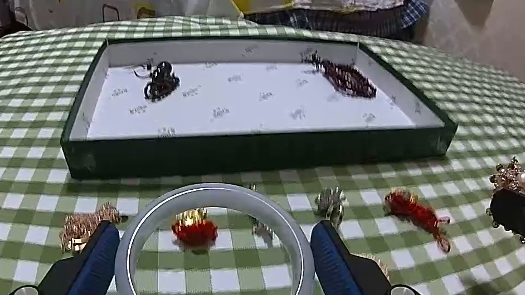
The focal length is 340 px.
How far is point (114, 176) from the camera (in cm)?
23.8
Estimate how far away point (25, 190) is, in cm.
22.2
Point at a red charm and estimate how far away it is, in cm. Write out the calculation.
Location: (195, 230)
Edge pixels: (178, 240), (211, 219)
Span in the image = √((211 - 178)² + (240 - 219)²) = 39 px
True span ≈ 2.3 cm
Depth = focal length · true span / span in the image = 340 · 2.3 / 39 = 20.1 cm
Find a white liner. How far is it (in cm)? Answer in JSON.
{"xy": [244, 97], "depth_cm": 34.7}
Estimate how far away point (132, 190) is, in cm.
23.2
